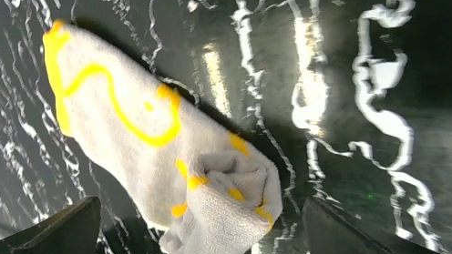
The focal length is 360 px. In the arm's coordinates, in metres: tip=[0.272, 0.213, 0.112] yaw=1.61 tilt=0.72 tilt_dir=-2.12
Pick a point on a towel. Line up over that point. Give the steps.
Towel: pixel (200, 185)
Where the gripper would land: (299, 127)
Gap right in the image ≈ -0.032 m
Gap up in the image ≈ -0.023 m
Image right, in the arm's axes = (cos(yaw), sin(yaw)) = (cos(1.61), sin(1.61)) = (-0.039, 0.999)
Image up, in the arm's axes = (-sin(yaw), cos(yaw)) = (-0.999, -0.039)
Move = gap right · image right + gap up · image up = -0.032 · (-0.039, 0.999) + (-0.023) · (-0.999, -0.039) = (0.024, -0.031) m
Goal = tip + move = (0.272, 0.213) + (0.024, -0.031) = (0.296, 0.182) m
Distance to move = √(0.024² + (-0.031)²) = 0.039 m
Already lined up (within 0.02 m)? 0.039 ≥ 0.02, so no
